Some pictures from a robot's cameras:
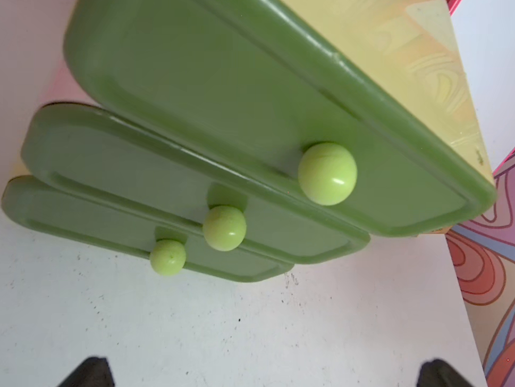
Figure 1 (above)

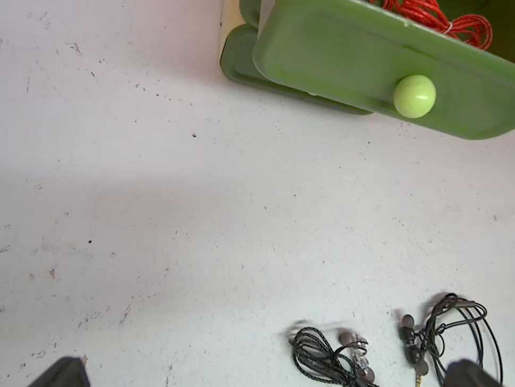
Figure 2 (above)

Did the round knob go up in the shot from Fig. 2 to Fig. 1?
no

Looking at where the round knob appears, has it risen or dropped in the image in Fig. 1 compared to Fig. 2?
dropped

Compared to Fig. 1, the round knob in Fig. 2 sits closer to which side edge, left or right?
right

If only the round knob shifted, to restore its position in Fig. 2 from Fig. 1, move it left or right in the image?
right

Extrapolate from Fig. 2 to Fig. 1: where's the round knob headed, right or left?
left

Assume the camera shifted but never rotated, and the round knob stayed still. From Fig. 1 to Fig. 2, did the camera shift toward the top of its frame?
no

